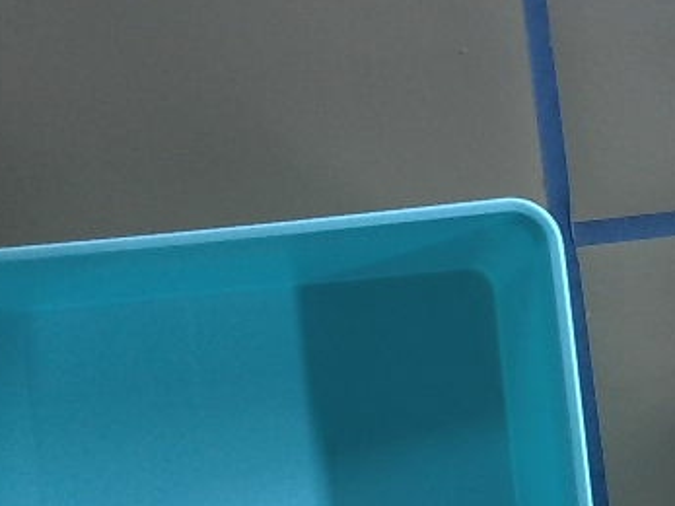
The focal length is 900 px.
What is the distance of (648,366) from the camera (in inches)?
13.94

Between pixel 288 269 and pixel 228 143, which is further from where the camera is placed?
pixel 228 143

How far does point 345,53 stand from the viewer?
376 mm

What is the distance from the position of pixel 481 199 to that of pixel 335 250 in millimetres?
91

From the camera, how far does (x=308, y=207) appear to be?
0.371 meters

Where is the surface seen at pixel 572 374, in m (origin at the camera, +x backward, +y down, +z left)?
(-0.257, 0.035, -0.068)

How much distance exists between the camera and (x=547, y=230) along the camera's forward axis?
260 mm

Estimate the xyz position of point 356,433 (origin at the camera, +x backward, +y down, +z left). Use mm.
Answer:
(-359, 72, -8)

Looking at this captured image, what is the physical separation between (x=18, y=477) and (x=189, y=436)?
0.068m

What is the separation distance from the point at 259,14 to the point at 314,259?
12.2 cm

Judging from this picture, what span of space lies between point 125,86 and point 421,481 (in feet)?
0.652

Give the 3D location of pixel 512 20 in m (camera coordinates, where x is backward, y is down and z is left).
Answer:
(-0.373, -0.095, -0.072)

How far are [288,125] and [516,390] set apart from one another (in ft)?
0.461

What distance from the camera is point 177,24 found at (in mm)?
383

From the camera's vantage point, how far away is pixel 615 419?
0.353m

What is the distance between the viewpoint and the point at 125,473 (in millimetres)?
364

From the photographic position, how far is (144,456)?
36.4 cm

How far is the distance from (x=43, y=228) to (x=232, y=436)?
0.112 meters

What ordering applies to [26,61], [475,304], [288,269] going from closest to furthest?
[288,269]
[475,304]
[26,61]

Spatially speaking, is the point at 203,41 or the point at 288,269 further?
the point at 203,41

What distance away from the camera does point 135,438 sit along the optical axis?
365mm

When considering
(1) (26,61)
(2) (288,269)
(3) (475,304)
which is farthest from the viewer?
(1) (26,61)

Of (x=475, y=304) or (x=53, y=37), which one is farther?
(x=53, y=37)
